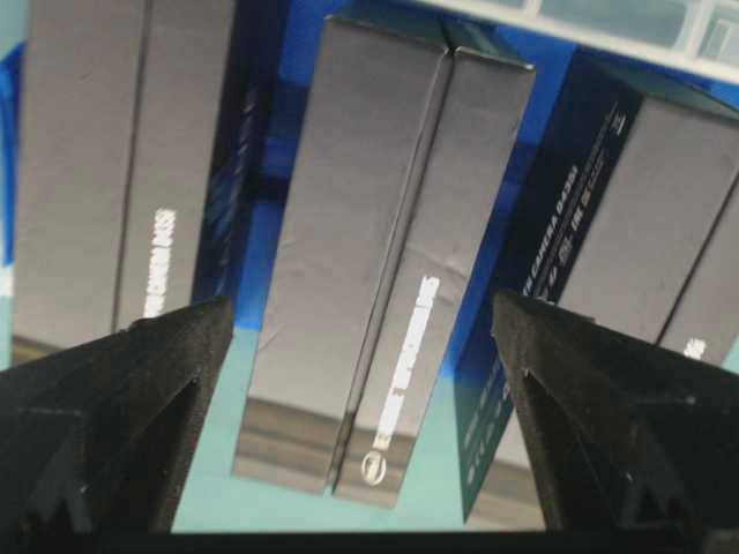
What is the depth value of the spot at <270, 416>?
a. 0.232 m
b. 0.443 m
a. 0.232 m
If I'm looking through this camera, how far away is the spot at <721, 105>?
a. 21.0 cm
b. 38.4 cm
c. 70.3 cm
a. 21.0 cm
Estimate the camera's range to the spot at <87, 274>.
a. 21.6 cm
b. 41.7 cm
a. 21.6 cm
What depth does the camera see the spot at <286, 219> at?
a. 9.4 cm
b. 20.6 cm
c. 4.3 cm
b. 20.6 cm
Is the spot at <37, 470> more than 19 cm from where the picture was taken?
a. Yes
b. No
b. No
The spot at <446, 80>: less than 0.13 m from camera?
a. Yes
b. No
b. No
